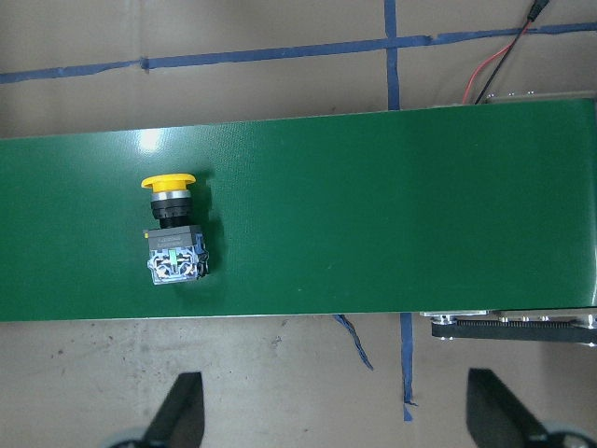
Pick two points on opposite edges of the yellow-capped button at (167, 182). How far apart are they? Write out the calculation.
True size: about 3.9 cm
Endpoints: (142, 185), (195, 179)
Size in the image = sqrt((195 - 142)^2 + (185 - 179)^2) = 53 px
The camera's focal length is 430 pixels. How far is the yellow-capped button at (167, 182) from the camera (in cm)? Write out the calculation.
Depth = focal length * true size / size in the image = 430 * 3.9 / 53 = 31.6 cm
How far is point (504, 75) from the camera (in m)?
0.387
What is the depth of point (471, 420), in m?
0.142
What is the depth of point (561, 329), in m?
0.313
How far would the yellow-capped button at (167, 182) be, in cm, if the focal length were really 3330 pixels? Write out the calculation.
Depth = focal length * true size / size in the image = 3330 * 3.9 / 53 = 245.0 cm
